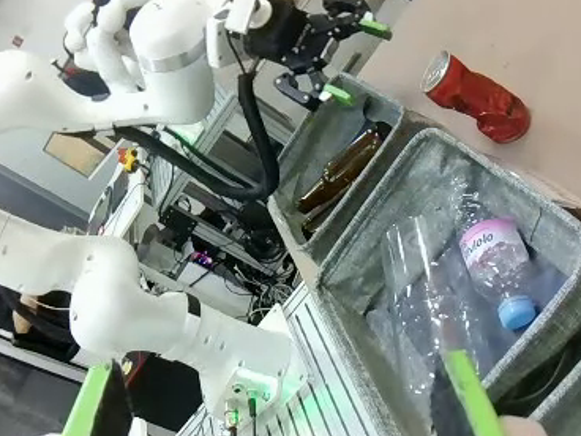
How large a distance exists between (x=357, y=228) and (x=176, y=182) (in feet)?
5.512

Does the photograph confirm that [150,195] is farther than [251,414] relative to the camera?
Yes

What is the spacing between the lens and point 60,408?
3358 millimetres

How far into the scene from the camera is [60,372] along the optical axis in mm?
3353

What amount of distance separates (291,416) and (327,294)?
39.6 centimetres

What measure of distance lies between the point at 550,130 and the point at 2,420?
3462mm

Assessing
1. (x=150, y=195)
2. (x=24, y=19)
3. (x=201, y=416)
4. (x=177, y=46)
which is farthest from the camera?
(x=24, y=19)

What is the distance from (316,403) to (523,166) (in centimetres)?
51.8

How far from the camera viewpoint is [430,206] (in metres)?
0.609

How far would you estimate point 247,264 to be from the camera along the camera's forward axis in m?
2.596

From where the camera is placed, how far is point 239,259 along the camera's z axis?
259.9cm

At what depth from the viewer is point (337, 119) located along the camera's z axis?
0.908 metres

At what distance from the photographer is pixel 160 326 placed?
0.904m

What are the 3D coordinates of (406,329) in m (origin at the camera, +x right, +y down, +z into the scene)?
(0.125, 0.119, 0.599)

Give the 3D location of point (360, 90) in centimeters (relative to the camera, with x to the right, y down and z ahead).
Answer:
(10.7, -19.2, 85.0)

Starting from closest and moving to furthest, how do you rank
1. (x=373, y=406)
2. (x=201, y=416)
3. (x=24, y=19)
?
(x=373, y=406)
(x=201, y=416)
(x=24, y=19)

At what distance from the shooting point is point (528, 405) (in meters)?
0.400

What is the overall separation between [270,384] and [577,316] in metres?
0.684

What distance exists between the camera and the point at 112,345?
87.0 centimetres

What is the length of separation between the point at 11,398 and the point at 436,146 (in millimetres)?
3429

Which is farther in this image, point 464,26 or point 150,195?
point 150,195

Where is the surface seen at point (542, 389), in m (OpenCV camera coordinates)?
(0.193, 0.130, 0.396)

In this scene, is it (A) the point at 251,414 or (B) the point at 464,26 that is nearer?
(B) the point at 464,26
